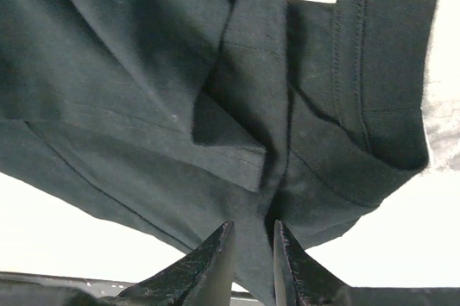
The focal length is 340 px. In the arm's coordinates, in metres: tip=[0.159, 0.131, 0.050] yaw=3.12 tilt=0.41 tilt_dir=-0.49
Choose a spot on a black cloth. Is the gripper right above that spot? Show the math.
Black cloth: pixel (175, 109)
Where the gripper would land: (277, 190)
Offset right in the image ≈ -0.034 m
Offset up in the image ≈ 0.049 m
Image right, in the arm's axes = (cos(yaw), sin(yaw)) = (cos(3.12), sin(3.12)) = (-1.000, 0.022)
Image up, in the arm's axes = (-sin(yaw), cos(yaw)) = (-0.022, -1.000)
Move = offset right · image right + offset up · image up = -0.034 · (-1.000, 0.022) + 0.049 · (-0.022, -1.000) = (0.033, -0.050) m
New position = tip + move = (0.159, 0.131) + (0.033, -0.050) = (0.192, 0.081) m
Length of the move = √(0.033² + (-0.050)²) = 0.060 m
Lined up (within 0.02 m)? 0.060 ≥ 0.02, so no
